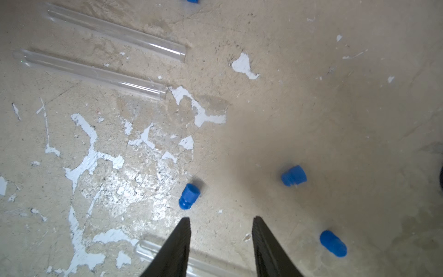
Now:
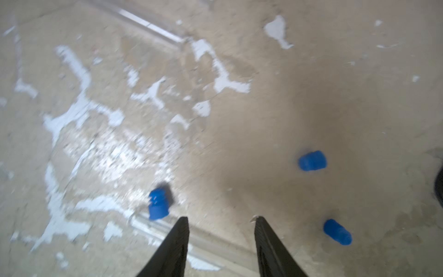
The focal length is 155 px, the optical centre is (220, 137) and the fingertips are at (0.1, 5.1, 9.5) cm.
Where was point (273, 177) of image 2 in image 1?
[259, 195]
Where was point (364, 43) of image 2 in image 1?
[329, 58]
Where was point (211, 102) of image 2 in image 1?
[193, 136]
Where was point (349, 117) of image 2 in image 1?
[327, 127]
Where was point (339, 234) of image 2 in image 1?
[333, 245]
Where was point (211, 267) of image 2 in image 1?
out of view
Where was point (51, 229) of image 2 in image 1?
[75, 261]
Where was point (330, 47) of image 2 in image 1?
[295, 68]
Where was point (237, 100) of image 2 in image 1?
[215, 131]
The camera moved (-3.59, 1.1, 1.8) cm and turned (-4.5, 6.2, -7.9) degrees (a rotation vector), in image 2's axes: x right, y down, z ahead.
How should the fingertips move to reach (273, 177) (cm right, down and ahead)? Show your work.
Match in image 1: (259, 195)
Lens distortion: small
With the camera's turn undone = (259, 195) rotated by (4.5, -6.2, 7.9) degrees = (234, 184)
Parallax in x = 234 - 273 = -39 px
Pixels from centre = 234 - 220 = 14 px
Depth = (focal length · move right - pixels from centre · move ahead) / parallax = (155 · (-3.59) - 14 · 1.8) / (-39) = (-556.45 - 25.2) / (-39) = -581.65 / (-39) = 14.9 cm
Right of the camera ≈ 5.0 cm
Down from the camera ≈ 3.6 cm
Offset = (right, down, depth) - fingertips = (5.0, 3.6, 14.9) - (0.1, 5.1, 9.5) = (4.9, -1.5, 5.4) cm
Between the fingers? no
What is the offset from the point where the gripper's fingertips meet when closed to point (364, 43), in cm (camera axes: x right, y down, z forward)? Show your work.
Match in image 1: (329, 58)
Lens distortion: small
With the camera's turn undone = (329, 58) rotated by (4.5, -6.2, 7.9) degrees = (319, 63)
Parallax in x = 319 - 364 = -45 px
Pixels from centre = 319 - 220 = 99 px
Depth = (focal length · move right - pixels from centre · move ahead) / parallax = (155 · (-3.59) - 99 · 1.8) / (-45) = (-556.45 - 178.2) / (-45) = -734.65 / (-45) = 16.3 cm
Right of the camera ≈ 15.2 cm
Down from the camera ≈ -9.3 cm
Offset = (right, down, depth) - fingertips = (15.2, -9.3, 16.3) - (0.1, 5.1, 9.5) = (15.1, -14.4, 6.8) cm
Between the fingers? no
